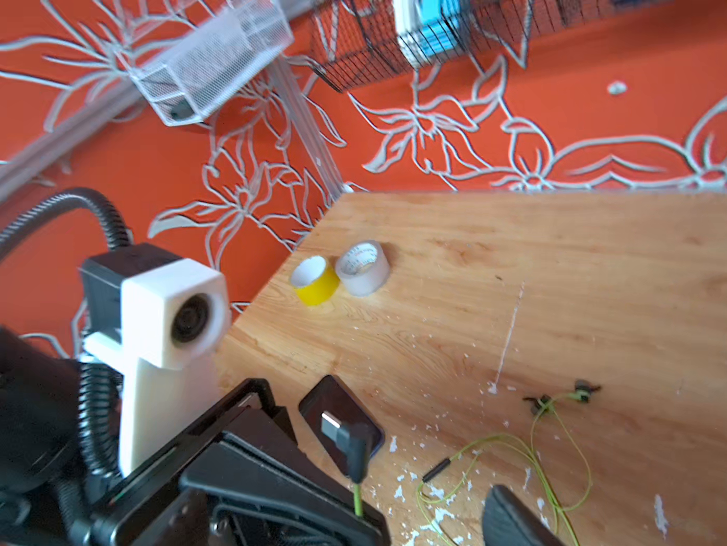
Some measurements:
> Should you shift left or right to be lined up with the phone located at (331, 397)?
left
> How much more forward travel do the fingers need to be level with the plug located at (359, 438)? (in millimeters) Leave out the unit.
46
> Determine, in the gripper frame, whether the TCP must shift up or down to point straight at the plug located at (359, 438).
down
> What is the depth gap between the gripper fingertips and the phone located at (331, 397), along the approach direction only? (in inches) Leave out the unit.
14.2
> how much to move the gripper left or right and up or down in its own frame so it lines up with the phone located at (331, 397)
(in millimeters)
left: 28; down: 267
